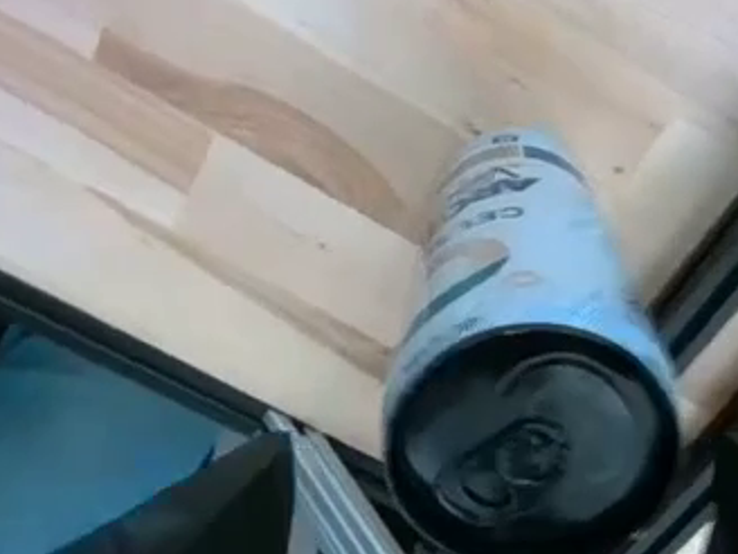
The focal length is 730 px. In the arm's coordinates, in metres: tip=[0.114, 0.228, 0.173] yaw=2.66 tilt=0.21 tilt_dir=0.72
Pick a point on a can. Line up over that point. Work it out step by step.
Can: at (532, 417)
Going straight down, the gripper lands at: (526, 377)
Gap right in the image ≈ 0.001 m
Gap up in the image ≈ -0.008 m
Image right, in the arm's axes = (cos(yaw), sin(yaw)) = (cos(2.66), sin(2.66)) = (-0.886, 0.463)
Image up, in the arm's axes = (-sin(yaw), cos(yaw)) = (-0.463, -0.886)
Move = gap right × image right + gap up × image up = 0.001 × (-0.886, 0.463) + (-0.008) × (-0.463, -0.886) = (0.003, 0.008) m
New position = tip + move = (0.114, 0.228) + (0.003, 0.008) = (0.117, 0.236) m
Distance to move = √(0.003² + 0.008²) = 0.009 m
Lined up before moving (within 0.02 m)? 0.009 < 0.02, so yes
